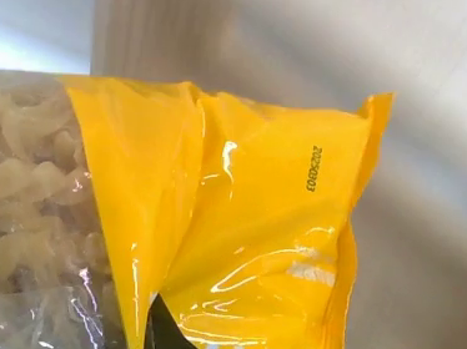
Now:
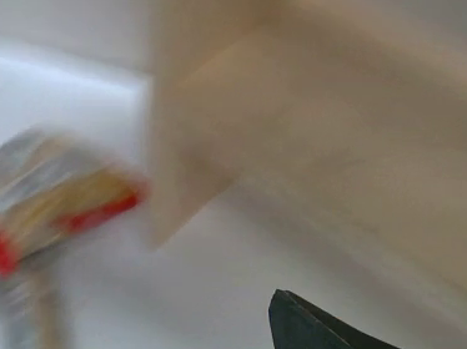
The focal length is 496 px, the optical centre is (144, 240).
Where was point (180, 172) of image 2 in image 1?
hidden
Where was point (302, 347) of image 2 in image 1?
on the gripper
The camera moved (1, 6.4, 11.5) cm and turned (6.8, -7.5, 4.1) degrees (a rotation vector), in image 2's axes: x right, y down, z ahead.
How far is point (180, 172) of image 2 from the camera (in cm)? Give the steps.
In image 1: hidden, so can't triangulate
Depth ≈ 50.1 cm
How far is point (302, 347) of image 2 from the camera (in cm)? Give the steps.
In image 1: it moves with the camera, so can't triangulate
Depth ≈ 12.0 cm
